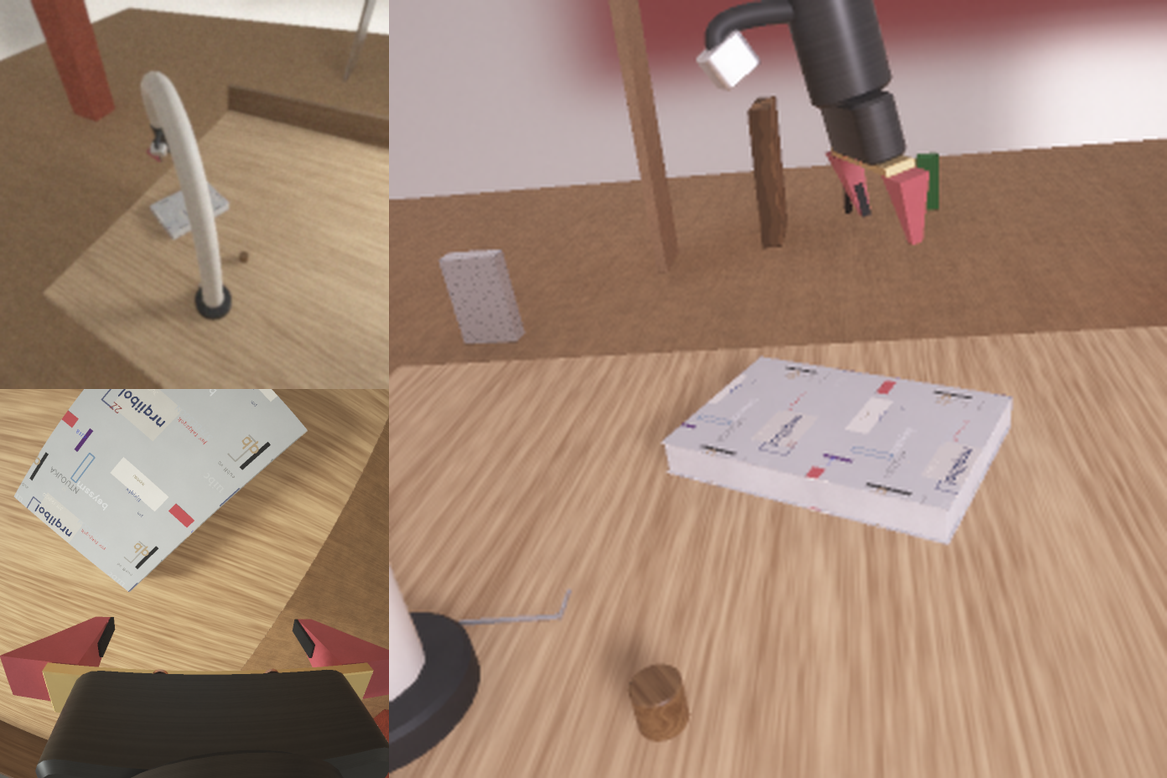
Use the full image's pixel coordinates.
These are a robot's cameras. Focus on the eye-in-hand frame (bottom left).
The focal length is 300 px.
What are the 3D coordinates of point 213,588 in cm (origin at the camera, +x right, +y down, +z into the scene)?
(1.9, 0.5, 29.5)

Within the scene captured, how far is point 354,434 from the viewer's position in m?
0.205

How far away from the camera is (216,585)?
0.960ft

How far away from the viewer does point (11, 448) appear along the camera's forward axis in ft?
0.728

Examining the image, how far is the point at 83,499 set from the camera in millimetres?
224

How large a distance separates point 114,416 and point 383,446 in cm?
111.7

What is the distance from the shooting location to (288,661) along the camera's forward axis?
1.486 m

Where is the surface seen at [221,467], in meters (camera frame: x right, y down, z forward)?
(0.020, -0.085, 0.207)

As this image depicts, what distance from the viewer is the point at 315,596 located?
4.140 feet

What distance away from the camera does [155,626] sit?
1.066 ft

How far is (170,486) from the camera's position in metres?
0.217

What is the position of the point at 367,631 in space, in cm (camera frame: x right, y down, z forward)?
(90.4, 25.1, 136.3)

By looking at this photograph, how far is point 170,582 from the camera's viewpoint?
29.3 cm
